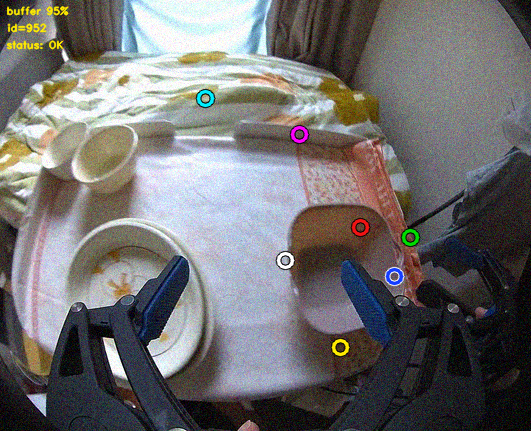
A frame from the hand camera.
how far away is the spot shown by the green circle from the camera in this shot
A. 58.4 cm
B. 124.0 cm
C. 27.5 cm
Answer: C
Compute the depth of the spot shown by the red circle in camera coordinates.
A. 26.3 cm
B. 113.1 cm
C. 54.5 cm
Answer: A
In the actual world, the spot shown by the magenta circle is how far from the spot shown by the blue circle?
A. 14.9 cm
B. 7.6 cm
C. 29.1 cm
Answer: C
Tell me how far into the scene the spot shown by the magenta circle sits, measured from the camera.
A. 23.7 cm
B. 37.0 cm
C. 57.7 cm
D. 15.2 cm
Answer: B
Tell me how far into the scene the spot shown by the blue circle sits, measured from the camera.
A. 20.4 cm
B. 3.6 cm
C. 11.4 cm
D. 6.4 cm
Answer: A
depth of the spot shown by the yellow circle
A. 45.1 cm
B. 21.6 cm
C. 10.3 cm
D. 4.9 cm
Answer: B
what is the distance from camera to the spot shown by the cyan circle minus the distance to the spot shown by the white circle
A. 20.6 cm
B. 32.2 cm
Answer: B
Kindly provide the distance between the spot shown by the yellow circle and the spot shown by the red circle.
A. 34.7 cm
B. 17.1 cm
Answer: B
